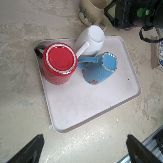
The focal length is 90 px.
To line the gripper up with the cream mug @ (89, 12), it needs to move 1.4 cm right.
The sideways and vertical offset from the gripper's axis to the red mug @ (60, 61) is 5.7 cm left and 2.8 cm up.
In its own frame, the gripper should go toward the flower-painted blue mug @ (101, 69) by 4.0 cm right and 0.0 cm up.
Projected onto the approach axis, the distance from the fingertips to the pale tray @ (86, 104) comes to 16.8 cm.
